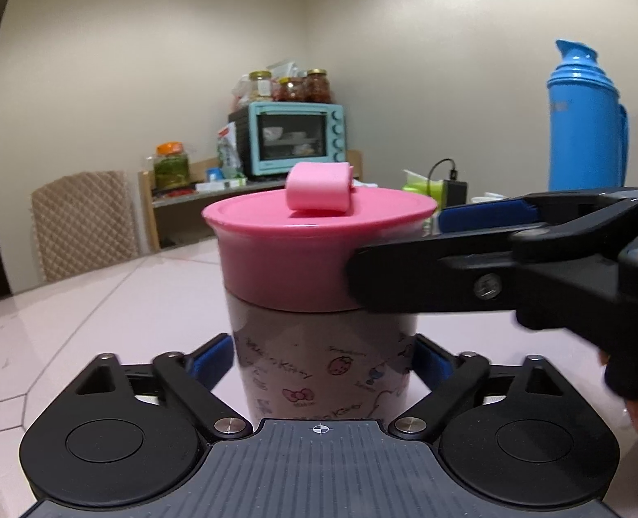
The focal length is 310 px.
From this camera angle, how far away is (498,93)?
2.361 ft

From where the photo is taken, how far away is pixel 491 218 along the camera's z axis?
14.9 cm

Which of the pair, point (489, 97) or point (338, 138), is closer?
point (489, 97)

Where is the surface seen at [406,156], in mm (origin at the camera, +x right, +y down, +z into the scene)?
(325, -383, 1073)

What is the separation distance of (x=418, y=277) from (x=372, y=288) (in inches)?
0.57

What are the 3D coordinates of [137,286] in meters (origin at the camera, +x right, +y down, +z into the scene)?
(-0.259, 0.037, 0.381)

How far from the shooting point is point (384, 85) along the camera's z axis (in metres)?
1.048

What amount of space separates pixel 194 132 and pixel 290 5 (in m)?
0.896

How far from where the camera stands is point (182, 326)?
287 millimetres

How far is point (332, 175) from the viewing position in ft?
0.320

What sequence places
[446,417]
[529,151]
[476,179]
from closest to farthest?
[446,417] < [529,151] < [476,179]

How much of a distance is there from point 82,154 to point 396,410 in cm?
134.3

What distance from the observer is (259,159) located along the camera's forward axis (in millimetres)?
1105

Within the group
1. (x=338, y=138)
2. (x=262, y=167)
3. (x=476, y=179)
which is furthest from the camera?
(x=338, y=138)

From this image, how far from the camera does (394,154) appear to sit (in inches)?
43.85

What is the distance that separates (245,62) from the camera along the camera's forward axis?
1200 millimetres

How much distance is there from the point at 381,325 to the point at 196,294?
31.3 cm

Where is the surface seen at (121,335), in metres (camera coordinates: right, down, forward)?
(-0.206, 0.078, 0.265)

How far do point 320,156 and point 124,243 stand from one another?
87.1 centimetres

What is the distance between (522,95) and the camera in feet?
2.159

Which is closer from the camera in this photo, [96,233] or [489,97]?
[489,97]

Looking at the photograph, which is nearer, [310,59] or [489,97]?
[489,97]

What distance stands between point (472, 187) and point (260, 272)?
98.6cm
